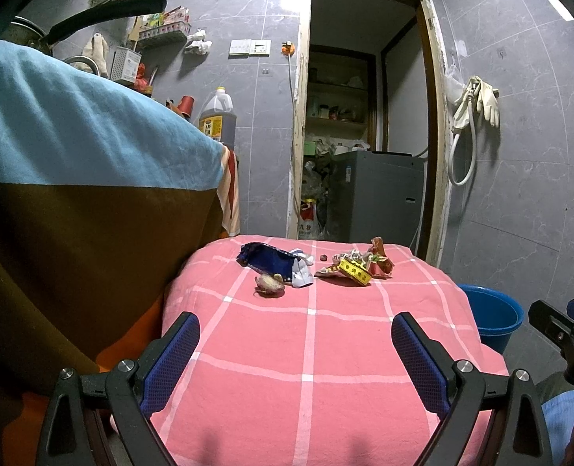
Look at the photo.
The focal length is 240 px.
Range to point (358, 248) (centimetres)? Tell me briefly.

Looking through the camera, point (358, 248) is about 59.1 cm away.

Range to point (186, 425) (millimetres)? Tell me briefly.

From the lens, point (186, 425) is about 123 mm away.

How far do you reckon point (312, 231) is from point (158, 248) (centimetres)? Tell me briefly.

distance from point (312, 231) to point (158, 248) is roughly 165.1 cm

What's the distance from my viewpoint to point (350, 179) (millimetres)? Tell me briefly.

The range from the camera to point (350, 179) is 1350 mm.

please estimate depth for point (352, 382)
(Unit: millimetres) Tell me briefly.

Seen from the camera, point (352, 382) lies at a depth of 175 mm.

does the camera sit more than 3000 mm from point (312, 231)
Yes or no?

no

